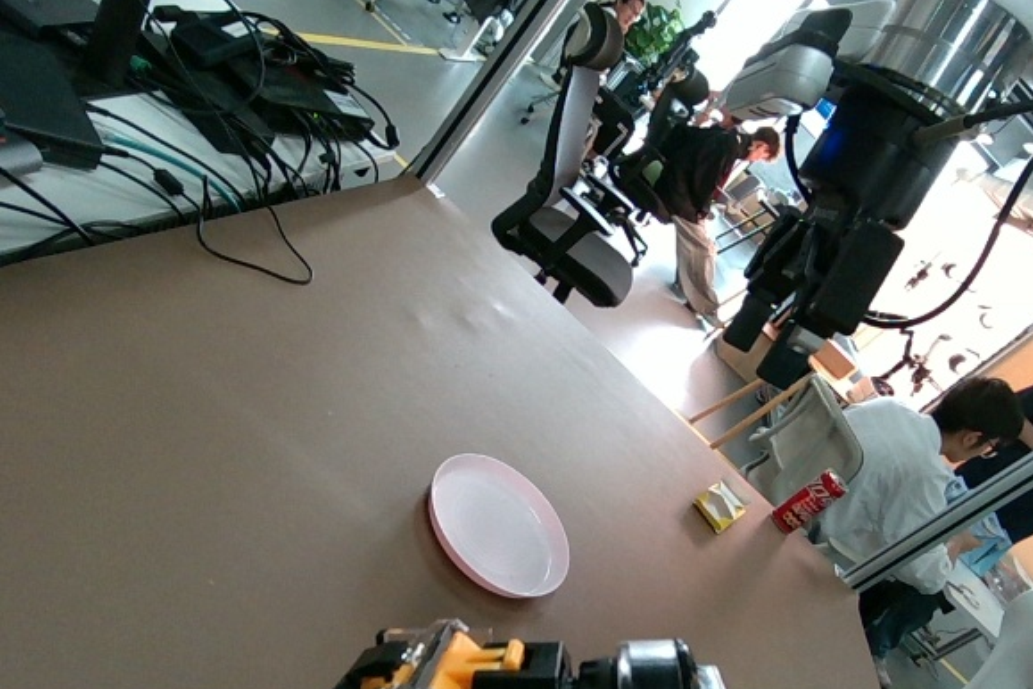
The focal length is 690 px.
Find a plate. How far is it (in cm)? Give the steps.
Position in the image: (502, 532)
Edge pixels: (439, 469), (557, 586)
Size in pixels = √((557 − 439)² + (586 − 469)²) = 166 px
Actual size ≈ 18.5 cm
Depth = focal length × actual size ÷ size in pixels = 690 × 18.5 ÷ 166 = 76.9 cm
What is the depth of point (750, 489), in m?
1.44
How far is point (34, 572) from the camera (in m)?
0.44
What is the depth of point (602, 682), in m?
0.13
